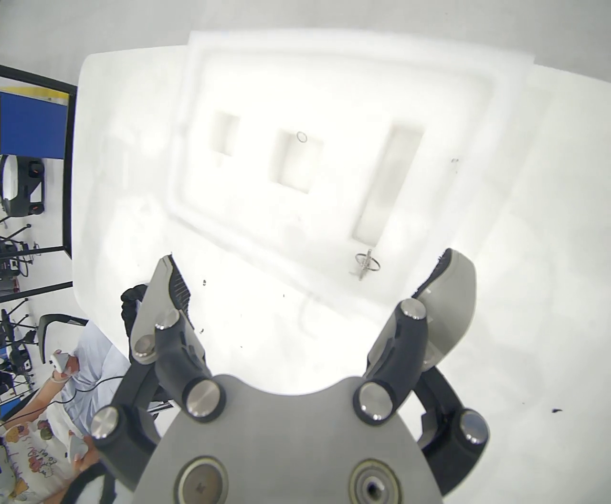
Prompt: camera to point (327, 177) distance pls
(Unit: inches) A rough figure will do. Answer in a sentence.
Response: The depth of point (327, 177) is 8 inches.

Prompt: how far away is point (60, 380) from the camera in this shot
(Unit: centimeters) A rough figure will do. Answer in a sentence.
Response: The range from the camera to point (60, 380) is 70 centimeters.

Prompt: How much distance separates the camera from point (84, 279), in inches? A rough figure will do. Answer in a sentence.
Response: Looking through the camera, point (84, 279) is about 21 inches away.

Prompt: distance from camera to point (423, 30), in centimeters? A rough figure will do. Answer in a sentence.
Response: The range from the camera to point (423, 30) is 15 centimeters.

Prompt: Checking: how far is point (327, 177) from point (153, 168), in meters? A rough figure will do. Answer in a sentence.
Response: The distance from point (327, 177) to point (153, 168) is 0.30 meters.

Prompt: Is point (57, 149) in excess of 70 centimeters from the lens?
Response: Yes.

